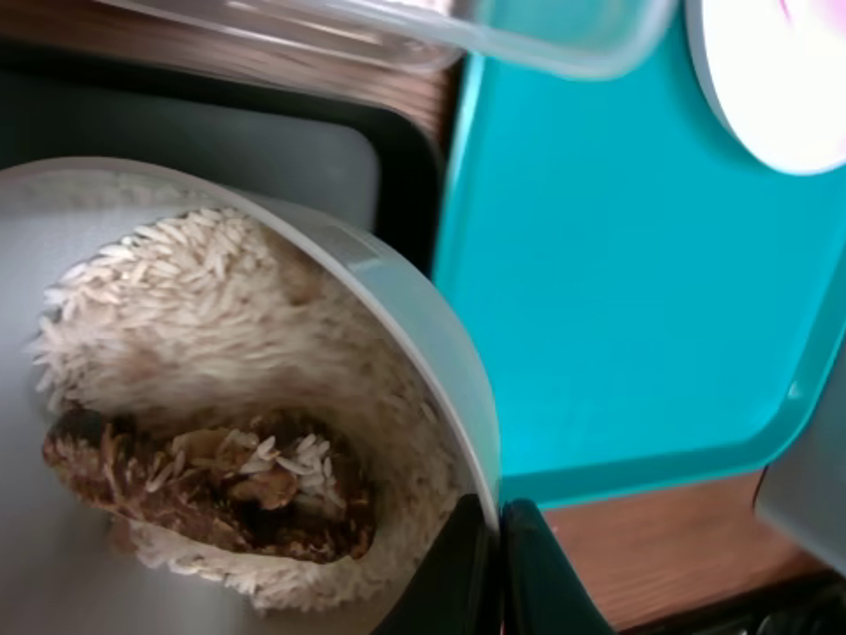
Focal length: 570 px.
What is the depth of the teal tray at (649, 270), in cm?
30.5
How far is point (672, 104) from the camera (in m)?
0.262
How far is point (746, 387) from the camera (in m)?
0.373
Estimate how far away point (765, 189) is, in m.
0.311
